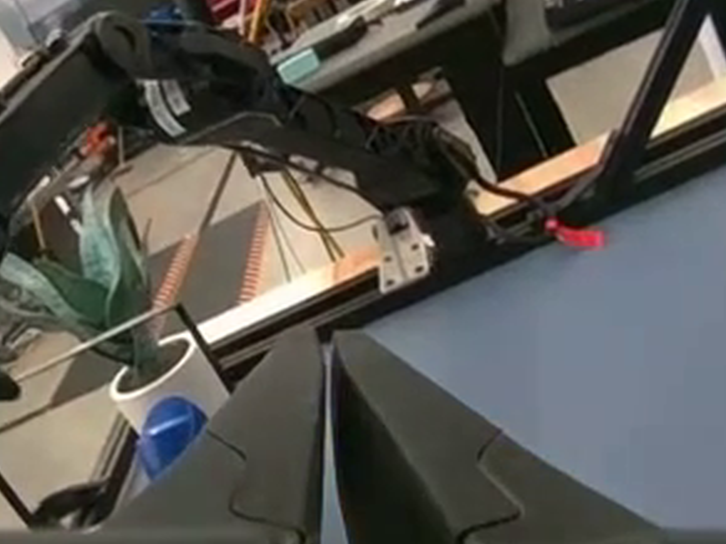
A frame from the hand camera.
<question>What's the camera depth reading for the spot at pixel (299, 93) in cm?</question>
<answer>55.0</answer>
<question>Range to the spot at pixel (463, 172) in cm?</question>
<answer>71.9</answer>
<question>Please report the distance between the lens and the spot at pixel (687, 495). Use cm.</question>
<answer>44.6</answer>
<question>camera distance: the spot at pixel (453, 413) less than the spot at pixel (426, 147)? True or false?</question>
<answer>true</answer>
